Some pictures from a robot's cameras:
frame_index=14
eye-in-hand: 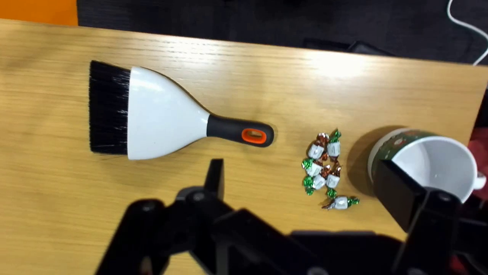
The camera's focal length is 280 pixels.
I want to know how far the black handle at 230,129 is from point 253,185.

0.114 m

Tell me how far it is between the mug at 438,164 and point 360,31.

0.908 m

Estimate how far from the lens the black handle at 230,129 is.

0.414 m

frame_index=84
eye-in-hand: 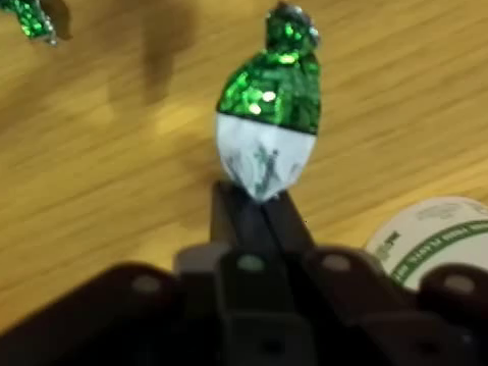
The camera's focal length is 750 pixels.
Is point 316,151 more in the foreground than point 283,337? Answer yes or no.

no

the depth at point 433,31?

0.265 m

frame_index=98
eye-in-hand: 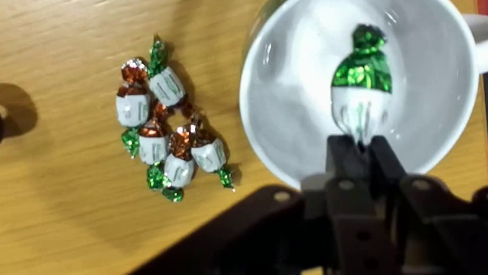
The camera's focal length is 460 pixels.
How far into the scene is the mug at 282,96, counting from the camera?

0.270 m

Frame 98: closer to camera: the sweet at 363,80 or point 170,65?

the sweet at 363,80

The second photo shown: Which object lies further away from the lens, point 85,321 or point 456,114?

point 456,114

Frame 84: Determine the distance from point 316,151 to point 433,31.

0.056 m

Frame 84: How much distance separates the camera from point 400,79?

0.270 m

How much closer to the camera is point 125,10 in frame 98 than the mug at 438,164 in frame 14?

0.133 m

